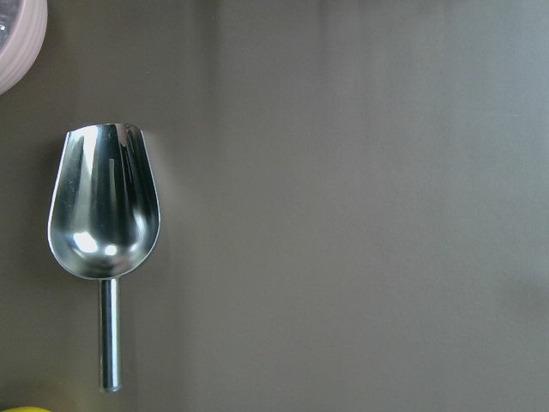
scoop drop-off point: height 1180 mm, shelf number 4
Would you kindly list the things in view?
There is a metal scoop, part of a pale pink round object and a bit of something yellow on a grey surface.
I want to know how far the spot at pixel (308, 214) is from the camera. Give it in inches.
15.8 in
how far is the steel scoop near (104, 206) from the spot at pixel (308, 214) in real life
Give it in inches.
7.7 in
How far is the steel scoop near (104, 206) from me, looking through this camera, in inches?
14.6 in
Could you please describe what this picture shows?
A shiny metal scoop lies on a plain grey surface, with a pale pink round object and something yellow partly visible at the left edge.
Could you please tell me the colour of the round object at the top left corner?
Pale pink
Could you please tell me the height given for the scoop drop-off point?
The height given for the scoop drop-off point is 1180 mm.
